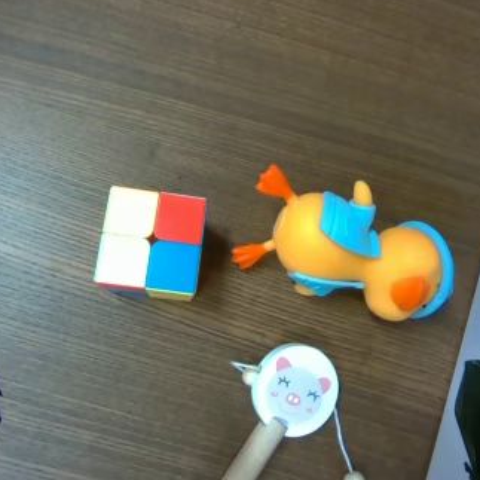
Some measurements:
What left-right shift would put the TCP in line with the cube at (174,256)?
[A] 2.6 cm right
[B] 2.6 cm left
B
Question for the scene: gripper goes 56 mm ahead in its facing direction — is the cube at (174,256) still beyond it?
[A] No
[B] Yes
B
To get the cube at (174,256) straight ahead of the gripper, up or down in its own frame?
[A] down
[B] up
A
